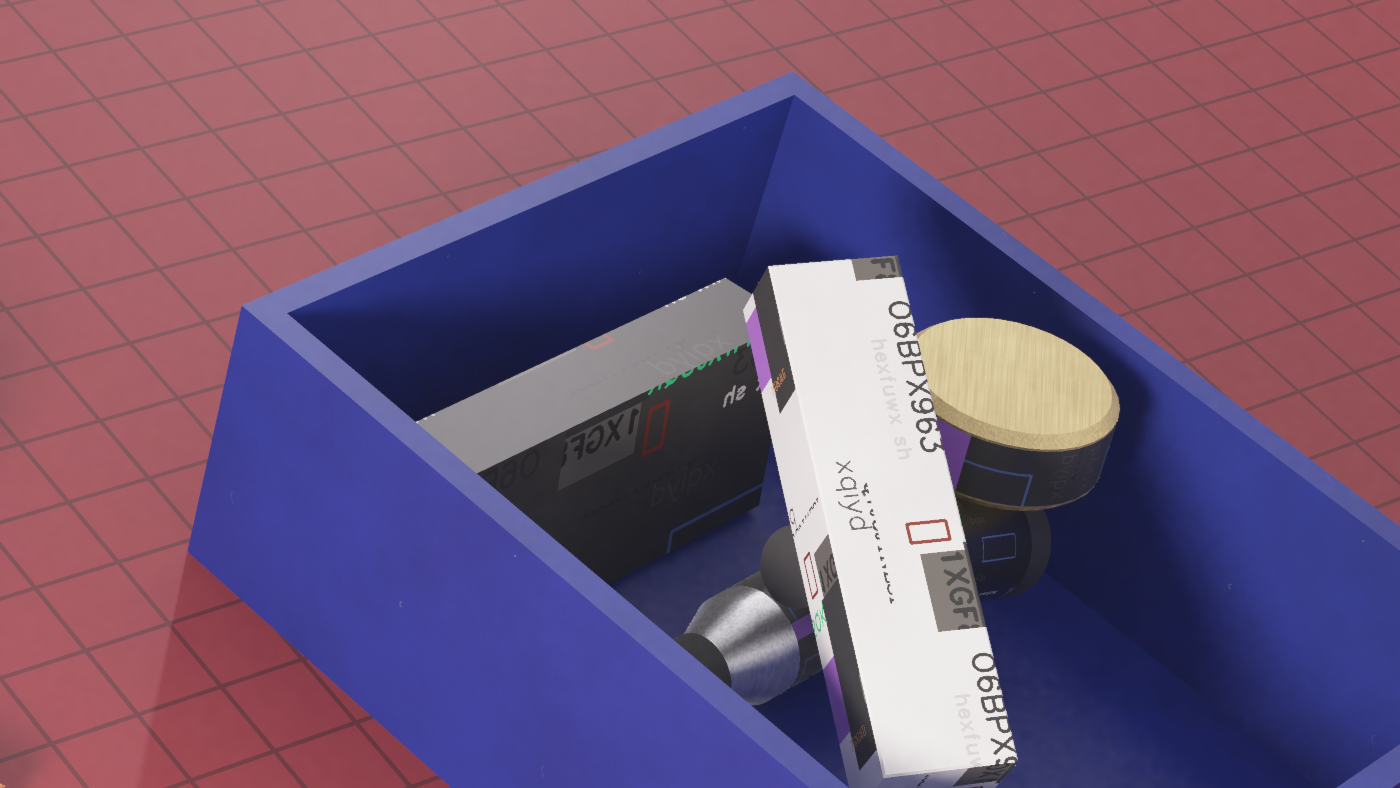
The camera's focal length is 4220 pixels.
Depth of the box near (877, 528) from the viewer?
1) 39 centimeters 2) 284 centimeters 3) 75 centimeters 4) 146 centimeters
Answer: 4
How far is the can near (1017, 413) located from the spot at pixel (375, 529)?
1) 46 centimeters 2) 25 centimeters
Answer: 2
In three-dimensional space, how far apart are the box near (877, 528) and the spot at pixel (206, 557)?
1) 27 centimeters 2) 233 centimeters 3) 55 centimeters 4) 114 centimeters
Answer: 1
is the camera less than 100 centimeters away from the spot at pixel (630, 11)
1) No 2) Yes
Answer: 1
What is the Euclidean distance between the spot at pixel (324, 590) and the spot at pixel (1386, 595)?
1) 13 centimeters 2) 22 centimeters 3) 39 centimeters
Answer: 3
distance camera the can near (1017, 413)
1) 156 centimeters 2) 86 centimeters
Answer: 1
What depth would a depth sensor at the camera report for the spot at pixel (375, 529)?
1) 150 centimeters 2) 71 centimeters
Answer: 1
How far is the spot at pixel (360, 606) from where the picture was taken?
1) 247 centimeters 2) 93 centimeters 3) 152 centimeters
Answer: 3
